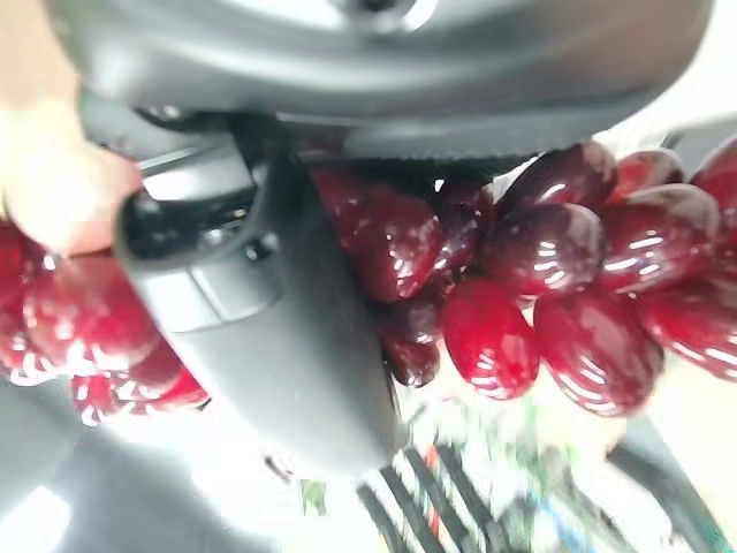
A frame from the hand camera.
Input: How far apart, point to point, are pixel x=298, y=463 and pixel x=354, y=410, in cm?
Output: About 2.2 cm, straight-line.
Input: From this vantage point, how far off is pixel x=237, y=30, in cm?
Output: About 3.7 cm.
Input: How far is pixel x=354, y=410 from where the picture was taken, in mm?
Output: 78 mm.
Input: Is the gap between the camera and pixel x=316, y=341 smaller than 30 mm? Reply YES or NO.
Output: NO.
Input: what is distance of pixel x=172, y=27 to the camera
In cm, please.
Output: Pixel x=172, y=27 sits about 3.6 cm away.
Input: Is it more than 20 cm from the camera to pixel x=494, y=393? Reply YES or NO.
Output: NO.
